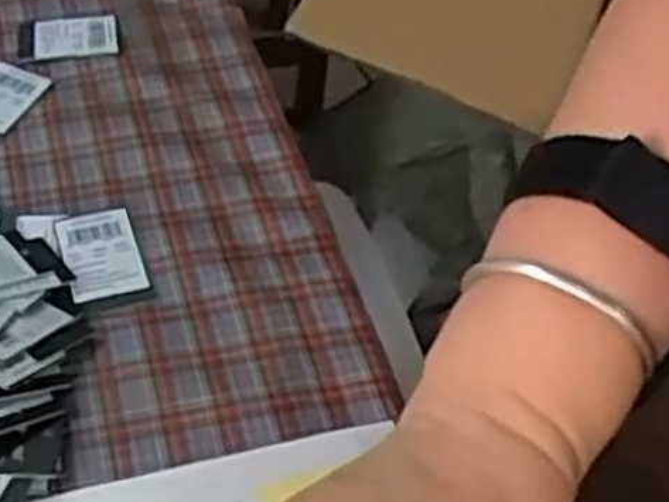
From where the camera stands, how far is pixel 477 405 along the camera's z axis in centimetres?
30.1

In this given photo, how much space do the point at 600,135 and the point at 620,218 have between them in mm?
29

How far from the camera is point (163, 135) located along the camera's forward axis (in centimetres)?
45.7

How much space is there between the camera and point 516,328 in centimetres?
30.2

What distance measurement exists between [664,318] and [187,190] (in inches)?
8.25

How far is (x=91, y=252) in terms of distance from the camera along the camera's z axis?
0.407 metres

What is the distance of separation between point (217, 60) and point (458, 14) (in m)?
0.257

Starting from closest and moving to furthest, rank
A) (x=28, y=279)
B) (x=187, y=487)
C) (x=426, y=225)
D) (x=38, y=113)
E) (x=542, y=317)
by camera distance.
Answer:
(x=542, y=317) < (x=187, y=487) < (x=28, y=279) < (x=38, y=113) < (x=426, y=225)

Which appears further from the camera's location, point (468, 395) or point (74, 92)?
point (74, 92)

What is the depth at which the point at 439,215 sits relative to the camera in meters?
1.217

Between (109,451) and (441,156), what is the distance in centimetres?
94.3

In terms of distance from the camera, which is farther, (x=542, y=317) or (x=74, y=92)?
(x=74, y=92)

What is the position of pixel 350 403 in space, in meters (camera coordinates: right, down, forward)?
(0.005, 0.055, 0.378)

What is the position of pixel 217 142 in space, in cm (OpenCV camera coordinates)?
(-5.2, -4.9, 46.1)

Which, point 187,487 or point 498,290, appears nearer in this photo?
point 498,290

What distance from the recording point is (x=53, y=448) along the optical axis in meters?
0.346

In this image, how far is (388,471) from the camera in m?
0.287

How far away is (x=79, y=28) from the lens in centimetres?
49.6

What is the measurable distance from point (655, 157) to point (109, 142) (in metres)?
0.243

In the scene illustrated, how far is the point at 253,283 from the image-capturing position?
0.408m

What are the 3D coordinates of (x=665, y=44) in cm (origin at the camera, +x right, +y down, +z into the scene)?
(9.2, -5.8, 30.1)

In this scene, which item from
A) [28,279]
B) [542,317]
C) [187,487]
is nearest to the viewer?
[542,317]

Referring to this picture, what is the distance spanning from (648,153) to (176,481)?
182 millimetres
